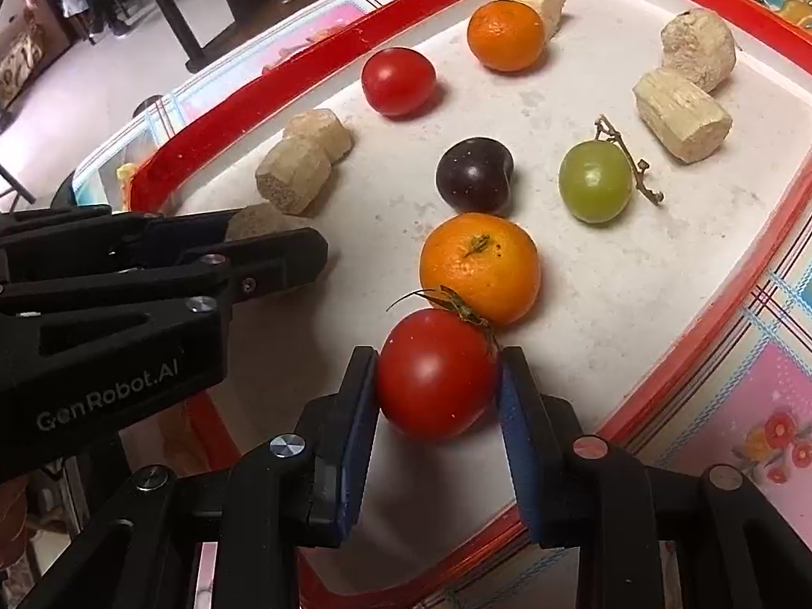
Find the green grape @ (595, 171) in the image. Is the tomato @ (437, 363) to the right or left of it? Left
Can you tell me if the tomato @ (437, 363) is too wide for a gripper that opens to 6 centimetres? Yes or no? No
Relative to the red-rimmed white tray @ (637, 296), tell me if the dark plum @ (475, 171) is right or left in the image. Left
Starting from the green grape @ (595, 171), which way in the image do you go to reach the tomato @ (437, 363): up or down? Down
